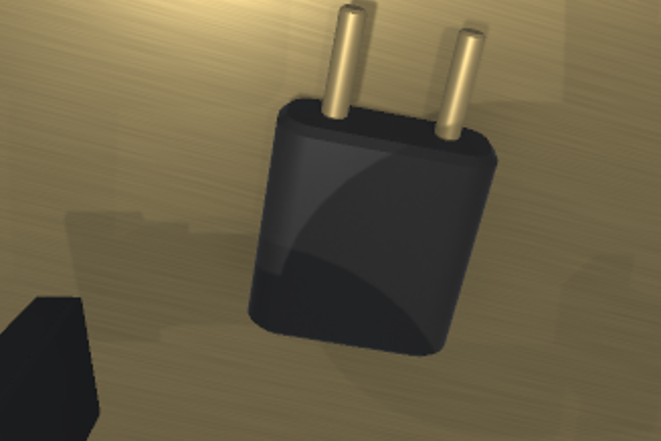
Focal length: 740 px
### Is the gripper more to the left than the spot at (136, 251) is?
no

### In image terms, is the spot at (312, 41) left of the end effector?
yes

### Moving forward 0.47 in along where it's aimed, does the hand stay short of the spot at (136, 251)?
yes

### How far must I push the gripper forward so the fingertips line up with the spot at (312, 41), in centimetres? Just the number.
2.6

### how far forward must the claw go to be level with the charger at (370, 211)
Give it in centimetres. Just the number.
1.1

